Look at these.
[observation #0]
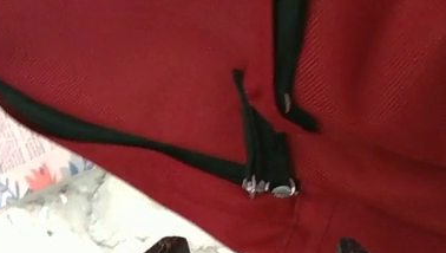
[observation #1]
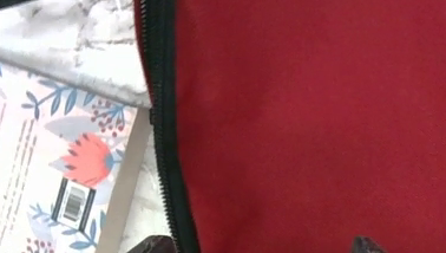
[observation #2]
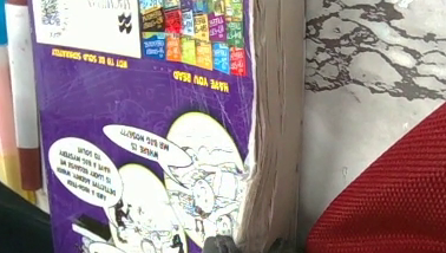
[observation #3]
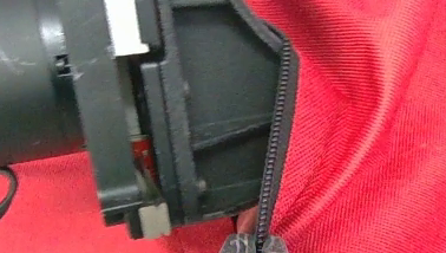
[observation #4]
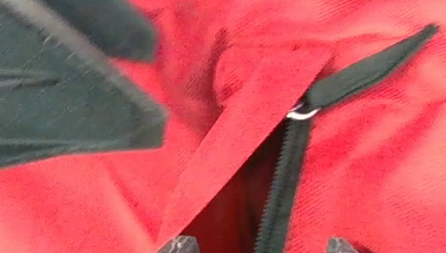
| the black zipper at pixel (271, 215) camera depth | 16.1 cm |
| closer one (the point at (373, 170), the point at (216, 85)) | the point at (373, 170) |
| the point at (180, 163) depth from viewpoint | 20.3 cm |
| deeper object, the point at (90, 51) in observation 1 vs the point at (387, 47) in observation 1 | the point at (90, 51) in observation 1 |
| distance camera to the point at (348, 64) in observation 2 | 13.1 cm |
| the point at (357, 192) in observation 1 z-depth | 24.2 cm |
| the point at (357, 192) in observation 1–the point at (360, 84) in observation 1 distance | 5.2 cm |
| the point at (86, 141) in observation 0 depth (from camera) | 23.9 cm |
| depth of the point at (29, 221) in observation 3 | 27.5 cm |
